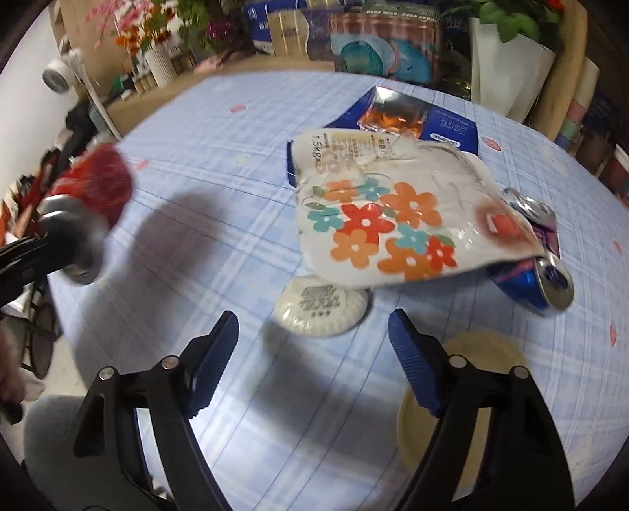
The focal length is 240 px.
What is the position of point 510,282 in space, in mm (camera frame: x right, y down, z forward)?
(128, 20, 119)

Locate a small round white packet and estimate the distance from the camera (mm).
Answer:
[320, 310], 129 mm

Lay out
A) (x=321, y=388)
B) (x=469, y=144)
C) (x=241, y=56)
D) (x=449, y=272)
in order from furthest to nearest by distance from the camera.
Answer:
1. (x=241, y=56)
2. (x=469, y=144)
3. (x=321, y=388)
4. (x=449, y=272)

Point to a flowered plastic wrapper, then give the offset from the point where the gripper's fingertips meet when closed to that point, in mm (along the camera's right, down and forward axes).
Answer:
[377,224], offset (28, -50, -18)

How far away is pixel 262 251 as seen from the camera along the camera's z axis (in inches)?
6.56

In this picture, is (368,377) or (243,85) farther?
(243,85)

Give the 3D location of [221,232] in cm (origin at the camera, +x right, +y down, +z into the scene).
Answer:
(-7.3, -1.5, 17.9)

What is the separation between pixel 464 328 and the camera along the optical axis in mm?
124

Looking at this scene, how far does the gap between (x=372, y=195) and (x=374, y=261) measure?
41 millimetres

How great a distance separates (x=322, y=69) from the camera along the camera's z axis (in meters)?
0.451

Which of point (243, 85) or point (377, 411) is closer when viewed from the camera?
point (377, 411)

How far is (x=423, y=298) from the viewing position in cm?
13.8

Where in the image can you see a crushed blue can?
[542,275]

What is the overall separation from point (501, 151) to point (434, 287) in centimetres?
21.9

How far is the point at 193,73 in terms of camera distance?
2.226 feet

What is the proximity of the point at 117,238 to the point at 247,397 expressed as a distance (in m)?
0.212

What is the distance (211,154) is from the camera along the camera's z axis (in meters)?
0.242

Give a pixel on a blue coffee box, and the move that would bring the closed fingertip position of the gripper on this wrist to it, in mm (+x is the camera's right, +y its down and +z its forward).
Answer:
(432, 117), offset (111, -165, 57)

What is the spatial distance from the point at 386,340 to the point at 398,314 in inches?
1.28

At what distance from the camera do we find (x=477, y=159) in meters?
0.160

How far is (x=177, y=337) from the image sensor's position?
0.138 metres

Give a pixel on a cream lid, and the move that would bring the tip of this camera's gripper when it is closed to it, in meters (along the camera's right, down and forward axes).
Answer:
(486, 348), offset (0.099, 0.020, -0.022)
